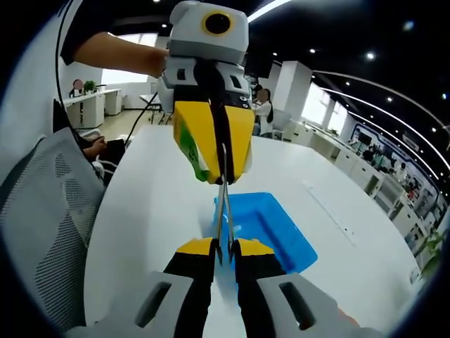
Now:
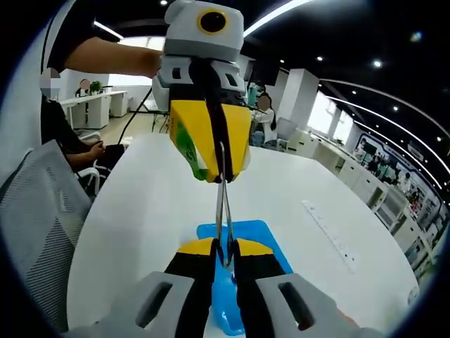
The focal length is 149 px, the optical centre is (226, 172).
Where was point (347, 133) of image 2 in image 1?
[342, 123]
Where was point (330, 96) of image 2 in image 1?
[323, 87]
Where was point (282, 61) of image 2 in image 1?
[275, 54]
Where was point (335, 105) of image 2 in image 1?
[328, 97]
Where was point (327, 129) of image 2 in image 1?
[321, 119]
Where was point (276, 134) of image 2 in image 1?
[272, 126]
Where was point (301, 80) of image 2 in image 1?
[294, 72]
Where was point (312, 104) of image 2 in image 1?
[306, 95]
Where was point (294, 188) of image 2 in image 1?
[293, 171]
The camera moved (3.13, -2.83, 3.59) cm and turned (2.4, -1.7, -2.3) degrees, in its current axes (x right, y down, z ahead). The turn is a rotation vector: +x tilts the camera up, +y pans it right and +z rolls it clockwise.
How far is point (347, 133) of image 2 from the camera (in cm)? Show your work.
Same point in image 1: (342, 123)
Lens distortion: too large to triangulate
Depth ≈ 432.6 cm
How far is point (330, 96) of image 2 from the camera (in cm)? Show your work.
Same point in image 1: (323, 87)
Lens distortion: too large to triangulate
Depth ≈ 391.1 cm
